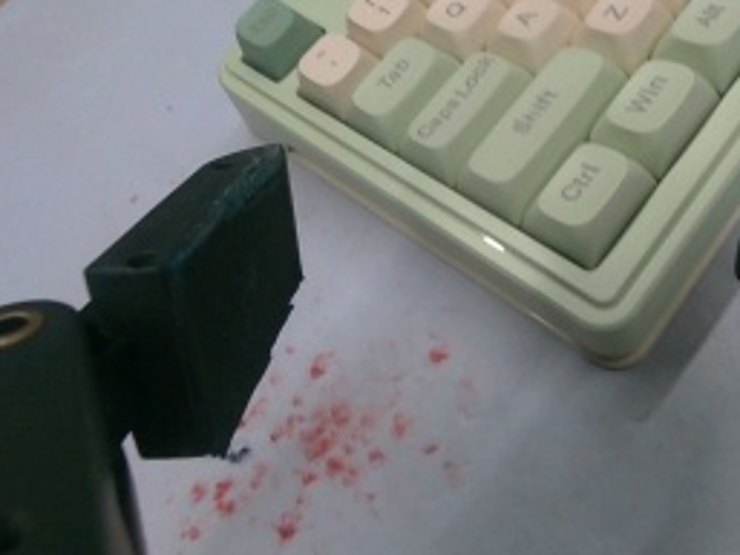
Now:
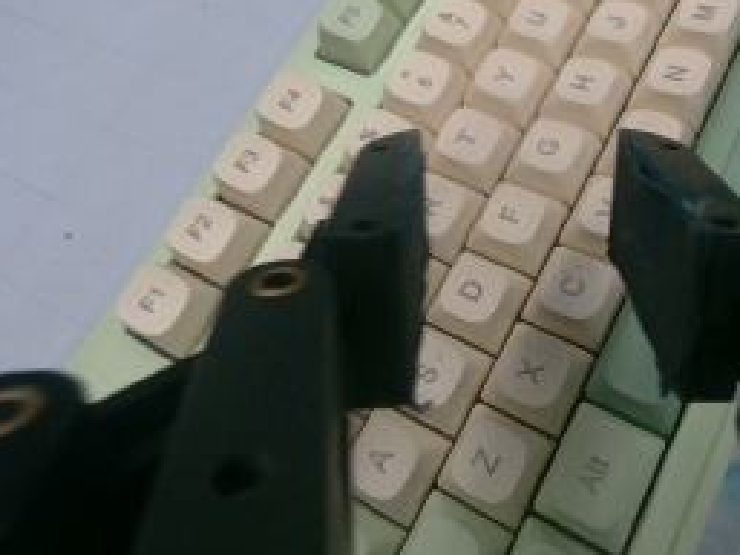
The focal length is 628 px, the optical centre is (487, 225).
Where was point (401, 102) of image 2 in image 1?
out of view
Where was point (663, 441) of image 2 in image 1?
out of view
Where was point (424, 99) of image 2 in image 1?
out of view
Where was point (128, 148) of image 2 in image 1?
out of view
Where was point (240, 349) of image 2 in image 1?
on the gripper
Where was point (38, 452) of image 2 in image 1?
on the gripper
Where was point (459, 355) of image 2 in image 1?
out of view
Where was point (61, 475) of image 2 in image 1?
on the gripper
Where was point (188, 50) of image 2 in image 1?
out of view
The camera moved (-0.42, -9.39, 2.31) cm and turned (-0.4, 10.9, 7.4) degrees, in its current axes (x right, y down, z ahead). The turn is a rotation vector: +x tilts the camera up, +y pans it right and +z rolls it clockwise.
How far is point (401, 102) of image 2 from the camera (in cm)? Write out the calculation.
In image 1: out of view, so can't triangulate
Estimated depth: about 15.2 cm
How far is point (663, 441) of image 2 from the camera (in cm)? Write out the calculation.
In image 1: out of view, so can't triangulate
Estimated depth: about 11.9 cm
